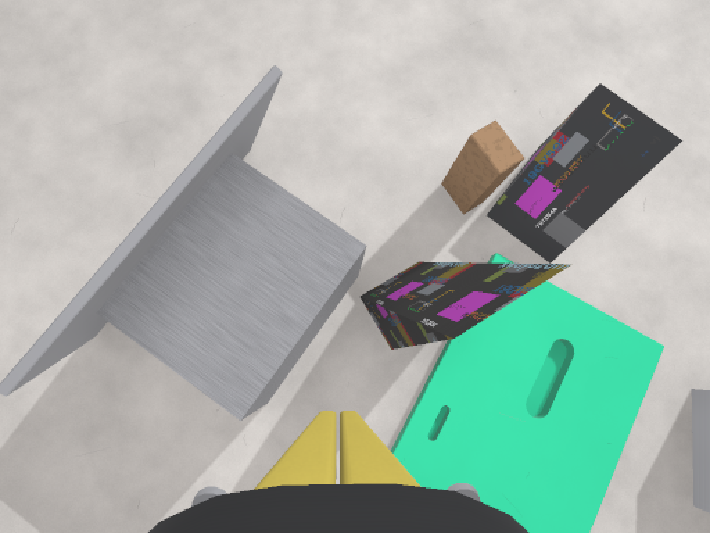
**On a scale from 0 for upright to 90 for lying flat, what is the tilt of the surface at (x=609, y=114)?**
42°.

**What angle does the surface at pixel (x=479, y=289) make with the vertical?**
15°.

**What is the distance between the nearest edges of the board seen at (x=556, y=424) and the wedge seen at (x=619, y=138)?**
0.018 metres.

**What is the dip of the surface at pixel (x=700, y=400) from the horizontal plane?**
90°.

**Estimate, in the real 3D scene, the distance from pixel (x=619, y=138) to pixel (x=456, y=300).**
0.178 metres.

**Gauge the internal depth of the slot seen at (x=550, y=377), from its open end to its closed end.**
0.010 metres.

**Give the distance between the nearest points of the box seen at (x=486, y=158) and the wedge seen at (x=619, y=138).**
0.008 metres.

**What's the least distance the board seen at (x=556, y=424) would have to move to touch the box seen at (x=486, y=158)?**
0.037 metres.

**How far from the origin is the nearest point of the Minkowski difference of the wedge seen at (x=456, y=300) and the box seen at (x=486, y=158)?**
0.051 metres.

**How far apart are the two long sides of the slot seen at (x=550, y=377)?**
0.016 metres.

